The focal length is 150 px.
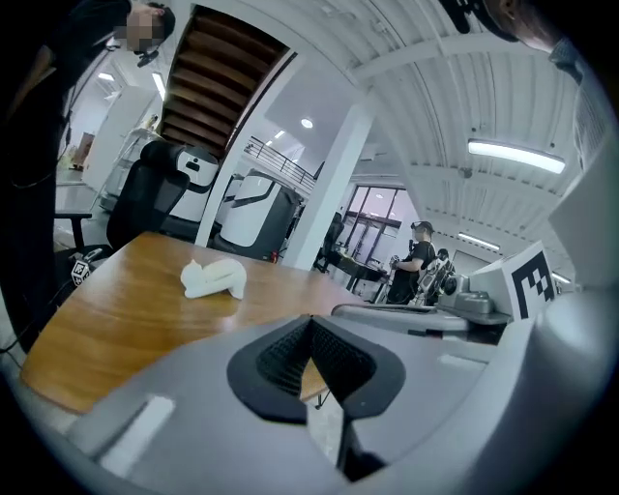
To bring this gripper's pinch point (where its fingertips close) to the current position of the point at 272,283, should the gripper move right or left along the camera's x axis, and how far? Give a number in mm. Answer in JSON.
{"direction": "left", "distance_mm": 146}

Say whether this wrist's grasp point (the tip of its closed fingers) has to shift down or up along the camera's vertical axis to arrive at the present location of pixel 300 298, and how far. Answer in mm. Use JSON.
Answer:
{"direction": "down", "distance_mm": 132}

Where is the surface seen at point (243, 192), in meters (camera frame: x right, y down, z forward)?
(-0.695, -0.568, 1.412)

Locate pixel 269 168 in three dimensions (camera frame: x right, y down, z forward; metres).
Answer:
(-1.731, -3.392, 5.791)

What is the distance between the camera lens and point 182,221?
4.579 feet

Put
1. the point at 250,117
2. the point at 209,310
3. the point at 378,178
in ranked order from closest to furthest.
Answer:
the point at 209,310 < the point at 250,117 < the point at 378,178

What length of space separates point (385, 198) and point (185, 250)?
26.015 ft

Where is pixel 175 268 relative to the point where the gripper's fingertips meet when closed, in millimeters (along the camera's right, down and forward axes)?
(-381, 7, 212)

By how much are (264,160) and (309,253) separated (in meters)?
6.078

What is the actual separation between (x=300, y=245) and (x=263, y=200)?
61.4 centimetres

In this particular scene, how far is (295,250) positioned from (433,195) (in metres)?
3.561

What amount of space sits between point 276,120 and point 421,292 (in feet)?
23.472

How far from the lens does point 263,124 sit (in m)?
4.899

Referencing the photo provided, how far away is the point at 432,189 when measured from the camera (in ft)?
8.239

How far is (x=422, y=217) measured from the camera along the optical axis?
11.823 feet

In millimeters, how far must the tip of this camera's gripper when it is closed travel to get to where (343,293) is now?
691

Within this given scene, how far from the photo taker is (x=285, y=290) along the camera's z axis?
0.517 metres

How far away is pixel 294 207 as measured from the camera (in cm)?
168.6

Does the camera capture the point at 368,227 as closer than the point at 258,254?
No

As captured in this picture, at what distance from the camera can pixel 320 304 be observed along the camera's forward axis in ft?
1.723

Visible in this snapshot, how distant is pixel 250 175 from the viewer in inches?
56.06

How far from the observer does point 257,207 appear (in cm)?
144.7

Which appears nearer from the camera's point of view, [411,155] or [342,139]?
[342,139]

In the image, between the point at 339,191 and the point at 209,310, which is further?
the point at 339,191

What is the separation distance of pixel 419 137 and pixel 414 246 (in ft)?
5.751

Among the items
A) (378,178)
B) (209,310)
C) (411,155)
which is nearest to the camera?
(209,310)

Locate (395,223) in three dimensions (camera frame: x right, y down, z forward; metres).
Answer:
(3.925, -1.047, 6.089)
